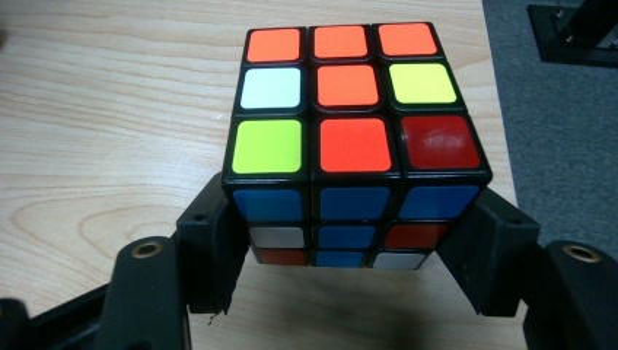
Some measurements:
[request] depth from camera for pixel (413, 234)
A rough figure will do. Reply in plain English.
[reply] The depth of pixel (413, 234) is 3 in.
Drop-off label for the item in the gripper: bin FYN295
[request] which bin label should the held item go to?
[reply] FYN295
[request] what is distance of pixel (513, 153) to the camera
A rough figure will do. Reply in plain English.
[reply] Pixel (513, 153) appears at a camera distance of 35 in.
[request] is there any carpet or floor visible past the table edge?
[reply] Yes, a grey-blue floor shows at the right.
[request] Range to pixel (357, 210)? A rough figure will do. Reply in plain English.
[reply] The image puts pixel (357, 210) at a depth of 3 in.
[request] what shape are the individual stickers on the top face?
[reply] roughly square
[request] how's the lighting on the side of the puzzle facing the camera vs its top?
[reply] The side facing the camera is darker, while the top is brightly lit.
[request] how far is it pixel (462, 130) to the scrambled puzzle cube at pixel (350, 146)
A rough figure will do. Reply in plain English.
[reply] The direct distance between pixel (462, 130) and the scrambled puzzle cube at pixel (350, 146) works out to 1 in.
